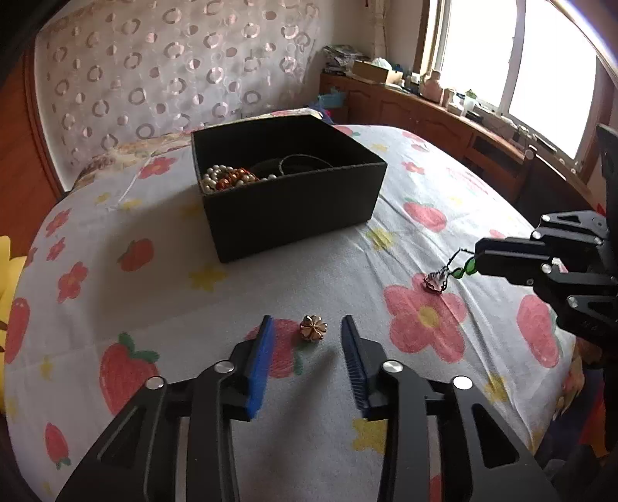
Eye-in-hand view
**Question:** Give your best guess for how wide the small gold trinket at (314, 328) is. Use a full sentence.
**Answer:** A grasp on the small gold trinket at (314, 328) requires a jaw opening of about 1.5 cm.

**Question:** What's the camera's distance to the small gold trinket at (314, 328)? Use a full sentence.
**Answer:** The camera sees the small gold trinket at (314, 328) at a depth of 12.5 cm.

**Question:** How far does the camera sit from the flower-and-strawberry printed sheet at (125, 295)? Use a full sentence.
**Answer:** The range from the camera to the flower-and-strawberry printed sheet at (125, 295) is 13.0 cm.

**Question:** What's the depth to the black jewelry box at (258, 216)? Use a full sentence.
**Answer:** The estimated depth of the black jewelry box at (258, 216) from the camera is 13.8 cm.

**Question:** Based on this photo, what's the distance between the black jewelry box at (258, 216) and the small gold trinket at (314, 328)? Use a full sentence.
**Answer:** The distance from the black jewelry box at (258, 216) to the small gold trinket at (314, 328) is 7.2 cm.

